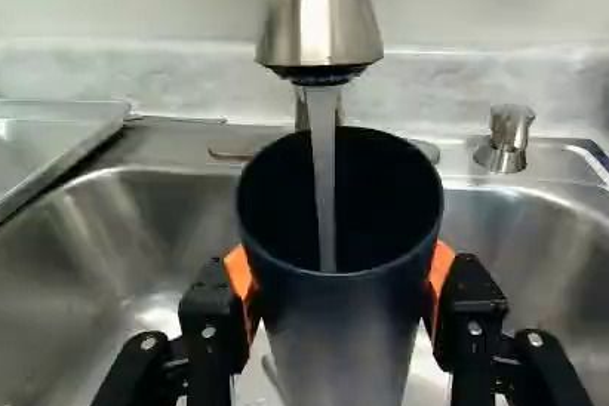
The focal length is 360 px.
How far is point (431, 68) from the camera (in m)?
0.417
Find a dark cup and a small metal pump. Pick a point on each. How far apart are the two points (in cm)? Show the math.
Dark cup: at (347, 328), depth ≈ 10.6 cm
Small metal pump: at (504, 137), depth ≈ 35.2 cm
Difference in the image plane ≈ 18.2 cm
Depth difference = 35.2 - 10.6 = 24.6 cm
Distance = sqrt(difference in the image plane^2 + depth difference^2) = sqrt(18.2^2 + 24.6^2) = 30.6 cm
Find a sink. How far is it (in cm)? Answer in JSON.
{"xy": [43, 320], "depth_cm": 34.7}
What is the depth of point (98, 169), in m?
0.384
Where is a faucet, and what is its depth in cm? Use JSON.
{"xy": [322, 15], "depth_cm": 13.3}
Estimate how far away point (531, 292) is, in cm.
36.2
